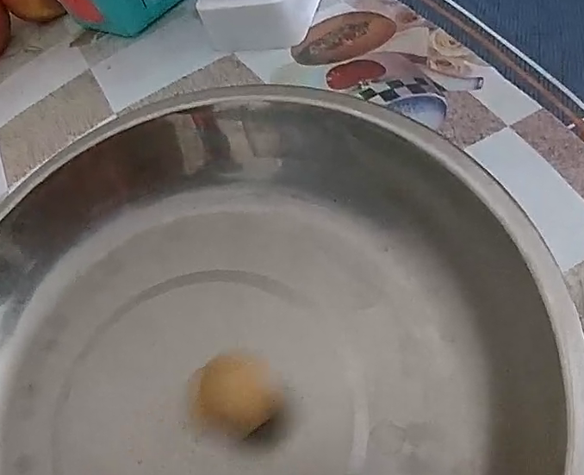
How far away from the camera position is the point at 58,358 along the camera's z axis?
0.616 feet

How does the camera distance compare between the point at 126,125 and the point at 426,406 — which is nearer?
the point at 426,406

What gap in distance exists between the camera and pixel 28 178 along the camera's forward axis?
0.20 m

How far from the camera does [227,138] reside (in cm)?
19.7

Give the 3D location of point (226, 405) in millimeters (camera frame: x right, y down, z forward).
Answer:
(-20, 50, 151)

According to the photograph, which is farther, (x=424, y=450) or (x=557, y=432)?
(x=424, y=450)

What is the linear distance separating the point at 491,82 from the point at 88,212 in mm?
177

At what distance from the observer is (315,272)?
181 millimetres

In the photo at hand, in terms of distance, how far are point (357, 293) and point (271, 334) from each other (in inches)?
1.25

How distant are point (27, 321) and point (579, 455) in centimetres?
20.0

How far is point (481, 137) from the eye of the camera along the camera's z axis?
0.650ft

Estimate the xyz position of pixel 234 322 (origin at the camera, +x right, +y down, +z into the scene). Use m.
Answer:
(-0.020, 0.029, 0.179)

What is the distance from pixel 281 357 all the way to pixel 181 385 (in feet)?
0.12

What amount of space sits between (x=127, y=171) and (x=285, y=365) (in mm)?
100

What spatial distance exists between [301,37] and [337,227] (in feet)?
0.39

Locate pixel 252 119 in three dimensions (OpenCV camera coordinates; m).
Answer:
(-0.014, -0.044, 0.191)

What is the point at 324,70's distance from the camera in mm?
238

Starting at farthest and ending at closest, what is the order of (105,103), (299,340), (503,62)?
(105,103) → (503,62) → (299,340)

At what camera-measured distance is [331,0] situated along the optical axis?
0.27 m

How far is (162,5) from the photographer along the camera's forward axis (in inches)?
11.57

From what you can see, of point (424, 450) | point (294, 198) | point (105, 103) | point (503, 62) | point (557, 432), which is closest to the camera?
point (557, 432)

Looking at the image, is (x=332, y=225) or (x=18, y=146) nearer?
(x=332, y=225)

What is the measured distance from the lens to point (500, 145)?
0.20 metres
